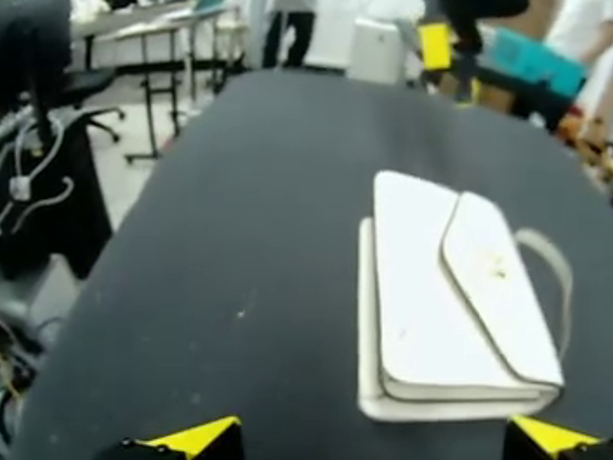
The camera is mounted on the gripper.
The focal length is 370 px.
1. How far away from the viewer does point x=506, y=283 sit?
roughly 23.6 cm
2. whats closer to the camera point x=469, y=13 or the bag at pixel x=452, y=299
the bag at pixel x=452, y=299
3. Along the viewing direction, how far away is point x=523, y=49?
roughly 112.3 cm
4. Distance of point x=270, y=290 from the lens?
roughly 28.9 cm
